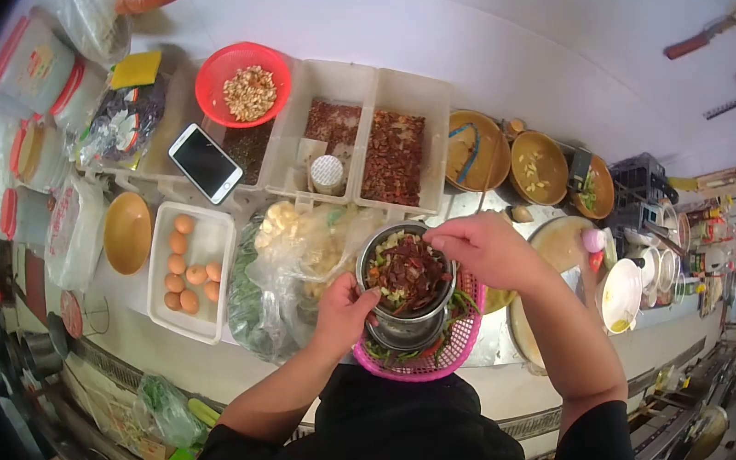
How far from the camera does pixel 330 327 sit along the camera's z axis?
353 millimetres

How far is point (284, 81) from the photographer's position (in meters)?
0.459

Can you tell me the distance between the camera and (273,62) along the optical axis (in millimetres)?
456

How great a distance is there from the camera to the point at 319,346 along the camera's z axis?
0.346 m

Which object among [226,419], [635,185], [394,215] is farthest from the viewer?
[635,185]

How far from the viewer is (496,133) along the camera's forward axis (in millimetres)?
576

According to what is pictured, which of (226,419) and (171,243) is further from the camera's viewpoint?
(171,243)

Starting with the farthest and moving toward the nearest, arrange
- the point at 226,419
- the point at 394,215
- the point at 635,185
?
1. the point at 635,185
2. the point at 394,215
3. the point at 226,419

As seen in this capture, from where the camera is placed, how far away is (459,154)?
62.5 cm

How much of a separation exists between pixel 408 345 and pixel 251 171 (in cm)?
44.9

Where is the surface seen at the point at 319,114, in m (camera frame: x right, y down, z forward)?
(-0.115, -0.265, 0.607)

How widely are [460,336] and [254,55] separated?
0.702 m

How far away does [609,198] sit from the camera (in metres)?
0.605

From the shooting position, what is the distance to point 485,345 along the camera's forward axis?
599 millimetres

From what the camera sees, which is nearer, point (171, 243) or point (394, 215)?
point (394, 215)

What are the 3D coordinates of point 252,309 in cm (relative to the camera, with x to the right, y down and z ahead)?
(-19.7, 13.4, 43.8)

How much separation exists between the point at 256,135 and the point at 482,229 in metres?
0.475

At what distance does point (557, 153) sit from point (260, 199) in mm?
757

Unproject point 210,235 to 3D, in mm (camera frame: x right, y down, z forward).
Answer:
(-361, 16, 575)

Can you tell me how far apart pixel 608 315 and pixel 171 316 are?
1.187 meters

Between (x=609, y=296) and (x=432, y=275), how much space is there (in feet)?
2.165

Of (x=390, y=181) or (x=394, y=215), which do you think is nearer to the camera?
(x=394, y=215)

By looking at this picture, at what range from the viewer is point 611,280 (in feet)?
1.925
